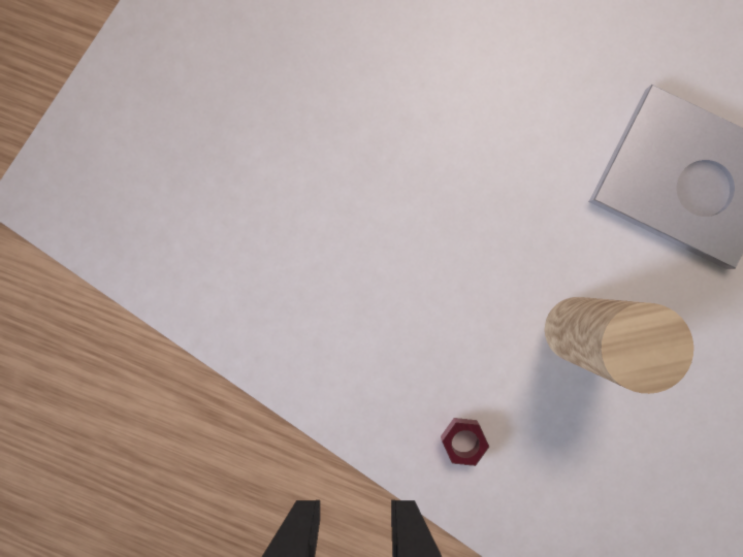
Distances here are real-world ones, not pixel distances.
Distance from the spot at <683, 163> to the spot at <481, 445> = 16 cm
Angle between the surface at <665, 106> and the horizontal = 0°
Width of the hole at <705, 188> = 3 cm
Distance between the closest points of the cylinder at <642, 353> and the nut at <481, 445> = 5 cm
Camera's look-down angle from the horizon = 88°
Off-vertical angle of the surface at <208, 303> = 90°
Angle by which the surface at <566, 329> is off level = 90°
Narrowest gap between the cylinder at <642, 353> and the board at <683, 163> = 4 cm
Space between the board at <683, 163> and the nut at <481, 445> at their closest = 12 cm
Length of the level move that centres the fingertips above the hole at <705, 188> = 19 cm
